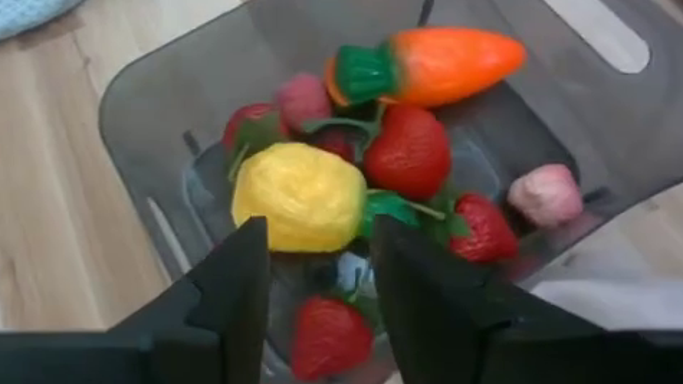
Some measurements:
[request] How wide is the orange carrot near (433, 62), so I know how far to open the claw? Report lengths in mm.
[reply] 37 mm
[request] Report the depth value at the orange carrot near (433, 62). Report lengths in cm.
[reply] 21.6 cm
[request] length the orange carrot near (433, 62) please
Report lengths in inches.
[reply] 3.7 in
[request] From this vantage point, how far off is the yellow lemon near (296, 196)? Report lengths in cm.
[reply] 18.7 cm
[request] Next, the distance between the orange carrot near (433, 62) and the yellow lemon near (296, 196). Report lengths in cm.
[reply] 9.2 cm
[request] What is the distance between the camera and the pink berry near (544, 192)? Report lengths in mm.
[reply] 205 mm
